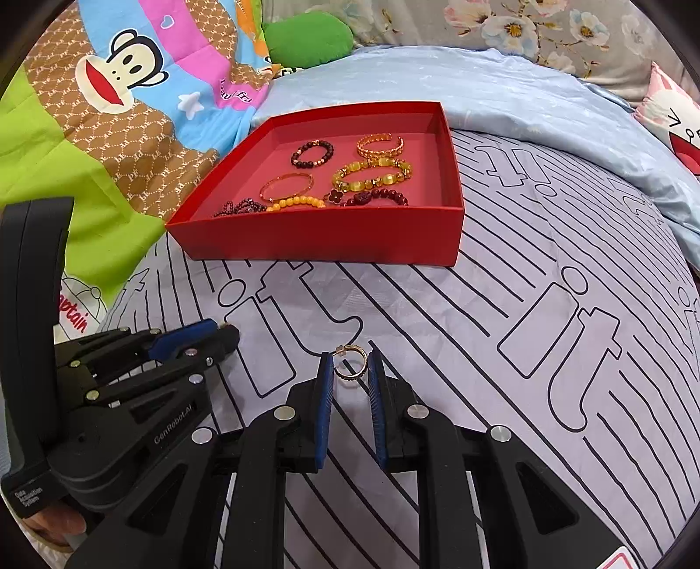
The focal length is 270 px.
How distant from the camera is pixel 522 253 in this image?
17.6 cm

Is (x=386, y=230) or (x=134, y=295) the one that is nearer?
(x=386, y=230)

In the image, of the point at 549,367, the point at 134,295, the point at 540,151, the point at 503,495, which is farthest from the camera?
the point at 540,151

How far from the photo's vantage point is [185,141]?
347mm

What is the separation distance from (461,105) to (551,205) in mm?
205

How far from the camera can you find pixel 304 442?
6.6 centimetres

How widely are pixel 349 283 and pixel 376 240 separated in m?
0.036

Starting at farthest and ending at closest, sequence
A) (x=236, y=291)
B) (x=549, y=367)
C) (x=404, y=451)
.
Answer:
(x=236, y=291) > (x=549, y=367) > (x=404, y=451)

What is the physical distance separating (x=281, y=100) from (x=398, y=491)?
22.57 inches

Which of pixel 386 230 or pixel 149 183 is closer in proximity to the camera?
pixel 386 230

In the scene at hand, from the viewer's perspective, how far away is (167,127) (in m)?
0.297

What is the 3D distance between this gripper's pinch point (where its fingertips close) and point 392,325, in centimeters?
4.6

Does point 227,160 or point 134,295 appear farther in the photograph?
point 227,160

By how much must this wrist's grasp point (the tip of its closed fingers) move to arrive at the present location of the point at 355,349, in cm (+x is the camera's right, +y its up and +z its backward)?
(0.2, 0.4, -2.9)

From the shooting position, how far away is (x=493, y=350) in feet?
0.466

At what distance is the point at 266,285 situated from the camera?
0.658 feet

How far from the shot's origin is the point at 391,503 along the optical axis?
106 millimetres

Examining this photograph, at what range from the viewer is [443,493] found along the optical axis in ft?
0.145

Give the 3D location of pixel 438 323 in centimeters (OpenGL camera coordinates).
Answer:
(5.3, -1.7, -15.9)

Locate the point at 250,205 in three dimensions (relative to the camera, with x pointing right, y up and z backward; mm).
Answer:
(-100, 89, -247)

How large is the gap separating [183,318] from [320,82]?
560mm

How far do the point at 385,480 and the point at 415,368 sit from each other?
0.065 metres

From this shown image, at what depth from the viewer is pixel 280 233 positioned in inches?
7.23

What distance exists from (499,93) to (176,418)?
583 millimetres

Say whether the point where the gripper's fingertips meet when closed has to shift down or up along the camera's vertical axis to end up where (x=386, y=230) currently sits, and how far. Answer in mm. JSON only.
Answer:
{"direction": "up", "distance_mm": 76}

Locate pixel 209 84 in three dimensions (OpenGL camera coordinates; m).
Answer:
(-0.280, 0.415, -0.359)

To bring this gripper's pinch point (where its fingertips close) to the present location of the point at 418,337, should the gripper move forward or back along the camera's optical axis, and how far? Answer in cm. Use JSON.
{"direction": "forward", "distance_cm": 2.7}
